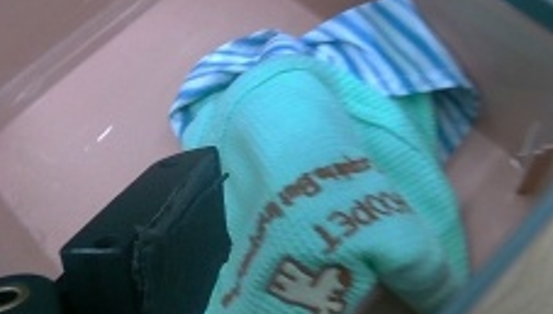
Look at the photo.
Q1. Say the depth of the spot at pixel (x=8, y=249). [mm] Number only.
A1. 244

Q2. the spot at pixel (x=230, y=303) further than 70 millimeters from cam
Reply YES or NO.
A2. YES.

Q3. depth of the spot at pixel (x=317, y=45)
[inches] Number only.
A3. 9

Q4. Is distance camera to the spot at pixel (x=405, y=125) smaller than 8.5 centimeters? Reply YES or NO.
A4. NO.

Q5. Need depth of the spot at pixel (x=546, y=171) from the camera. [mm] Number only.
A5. 189

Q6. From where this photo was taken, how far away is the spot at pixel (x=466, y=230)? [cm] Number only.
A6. 21

